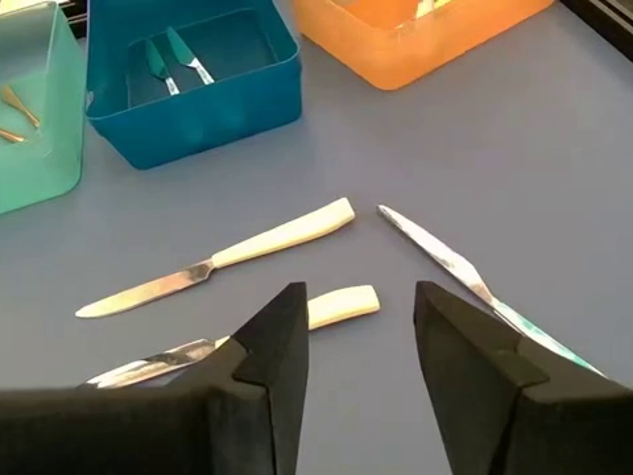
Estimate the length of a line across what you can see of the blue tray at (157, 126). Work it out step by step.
True size: about 18.9 cm
Opposite edges: (87, 84), (300, 84)
Apparent size = 300 - 87 = 213 px
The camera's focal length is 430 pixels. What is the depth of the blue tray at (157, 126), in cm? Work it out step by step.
Distance from the camera = focal length * true size / apparent size = 430 * 18.9 / 213 = 38.2 cm
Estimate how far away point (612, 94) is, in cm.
36.8
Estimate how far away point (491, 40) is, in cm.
43.7
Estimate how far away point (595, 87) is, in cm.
37.5
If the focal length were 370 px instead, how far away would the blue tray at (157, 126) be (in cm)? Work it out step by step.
Distance from the camera = focal length * true size / apparent size = 370 * 18.9 / 213 = 32.8 cm
